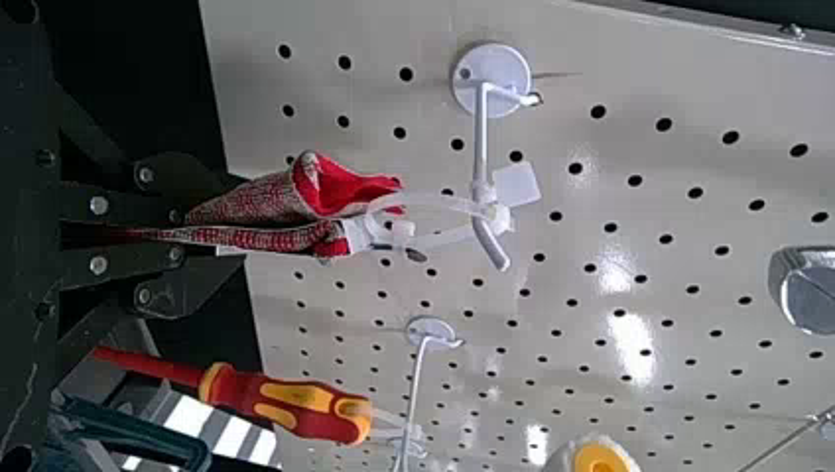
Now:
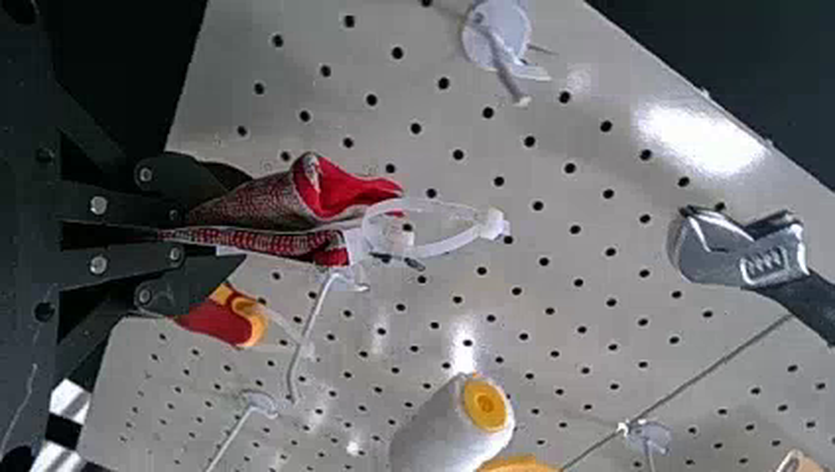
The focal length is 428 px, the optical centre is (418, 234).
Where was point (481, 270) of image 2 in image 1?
[571, 301]
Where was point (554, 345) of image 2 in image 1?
[686, 353]
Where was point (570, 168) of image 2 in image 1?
[635, 180]
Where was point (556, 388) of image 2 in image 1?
[706, 394]
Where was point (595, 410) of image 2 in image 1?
[766, 408]
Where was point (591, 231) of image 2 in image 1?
[686, 235]
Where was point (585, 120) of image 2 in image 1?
[636, 126]
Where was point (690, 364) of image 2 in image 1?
out of view
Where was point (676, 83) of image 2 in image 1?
[744, 45]
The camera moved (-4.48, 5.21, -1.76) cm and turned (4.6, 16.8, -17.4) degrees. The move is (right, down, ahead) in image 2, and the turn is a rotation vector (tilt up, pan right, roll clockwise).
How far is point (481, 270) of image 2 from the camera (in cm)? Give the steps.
In image 1: (571, 301)
Lens distortion: small
With the camera's turn undone = (571, 301) rotated by (-4.6, -16.8, 17.4) degrees = (412, 355)
Parallax in y = 355 − 270 = 85 px
Pixels from centre = 355 − 234 = 121 px
Depth = (focal length × move down − pixels from centre × move ahead) / parallax = (428 × 5.21 − 121 × (-1.76)) / 85 = (2229.88 − (-212.96)) / 85 = 2442.84 / 85 = 28.7 cm
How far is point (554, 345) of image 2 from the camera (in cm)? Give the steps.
In image 1: (686, 353)
Lens distortion: small
With the camera's turn undone = (686, 353) rotated by (-4.6, -16.8, 17.4) degrees = (495, 426)
Parallax in y = 426 − 345 = 81 px
Pixels from centre = 426 − 234 = 192 px
Depth = (focal length × move down − pixels from centre × move ahead) / parallax = (428 × 5.21 − 192 × (-1.76)) / 81 = (2229.88 − (-337.92)) / 81 = 2567.8 / 81 = 31.7 cm
